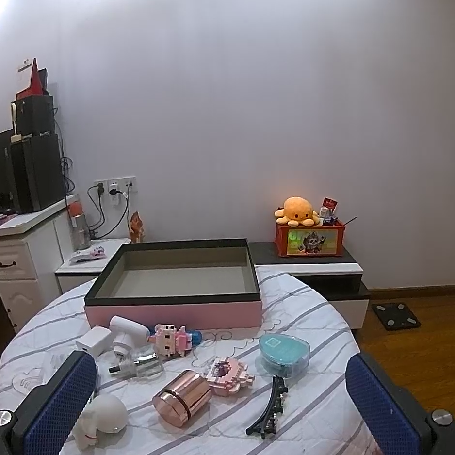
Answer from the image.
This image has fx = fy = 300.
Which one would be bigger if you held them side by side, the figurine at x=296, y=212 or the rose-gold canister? The figurine
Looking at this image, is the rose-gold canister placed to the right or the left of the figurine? Left
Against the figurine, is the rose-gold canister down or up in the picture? Down
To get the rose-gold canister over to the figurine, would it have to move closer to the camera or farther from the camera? Farther
